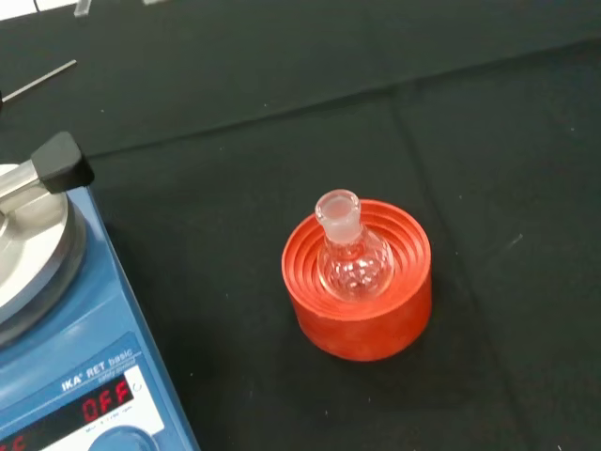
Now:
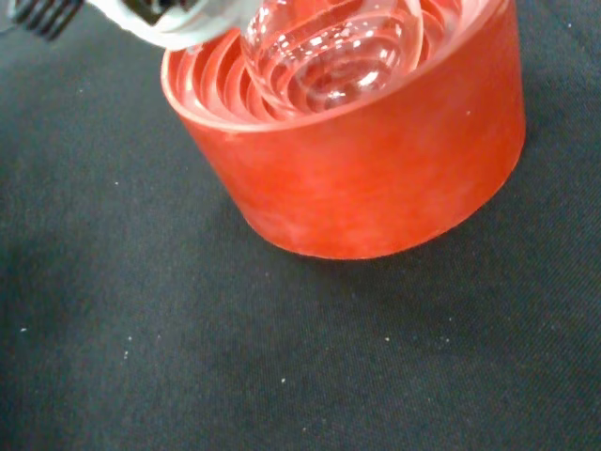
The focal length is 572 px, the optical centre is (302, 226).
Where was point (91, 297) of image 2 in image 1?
[226, 361]
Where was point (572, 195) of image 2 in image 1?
[445, 344]
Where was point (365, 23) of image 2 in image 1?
[372, 265]
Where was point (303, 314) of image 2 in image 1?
[333, 383]
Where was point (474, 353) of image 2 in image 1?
[402, 407]
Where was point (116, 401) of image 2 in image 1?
[250, 414]
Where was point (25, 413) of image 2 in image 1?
[204, 416]
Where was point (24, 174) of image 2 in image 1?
[165, 276]
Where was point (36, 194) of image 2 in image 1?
[177, 293]
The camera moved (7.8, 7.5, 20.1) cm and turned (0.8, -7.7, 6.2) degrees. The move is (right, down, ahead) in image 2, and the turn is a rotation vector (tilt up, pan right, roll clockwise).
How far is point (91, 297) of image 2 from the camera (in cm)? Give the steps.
Same point in image 1: (226, 361)
Lens distortion: small
Corrected for the turn = (226, 361) rotated by (-0.8, 7.7, -6.2) degrees = (318, 372)
Parallax in x = 318 - 91 = 227 px
Pixels from centre = 318 - 302 = 16 px
Depth = (focal length × move right - pixels from centre × move ahead) / parallax = (572 × 7.8 - 16 × 20.1) / 227 = (4461.6 - 321.6) / 227 = 4140 / 227 = 18.2 cm
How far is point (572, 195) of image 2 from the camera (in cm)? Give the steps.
Same point in image 1: (445, 344)
Lens distortion: small
Corrected for the turn = (445, 344) rotated by (-0.8, 7.7, -6.2) degrees = (544, 337)
Parallax in y = 337 - 195 = 142 px
Pixels from centre = 337 - 226 = 111 px
Depth = (focal length × move down - pixels from centre × move ahead) / parallax = (572 × 7.5 - 111 × 20.1) / 142 = (4290 - 2231.1) / 142 = 2058.9 / 142 = 14.5 cm
